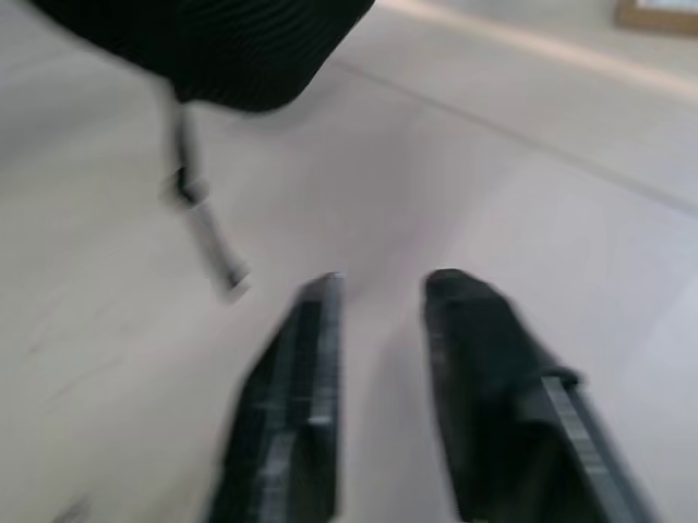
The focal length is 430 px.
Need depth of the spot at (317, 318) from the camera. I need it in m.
0.075m.
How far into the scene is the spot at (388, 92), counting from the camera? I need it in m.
0.207m.
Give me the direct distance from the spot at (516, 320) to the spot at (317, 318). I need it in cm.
3.4cm.
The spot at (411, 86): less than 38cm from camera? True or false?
True.
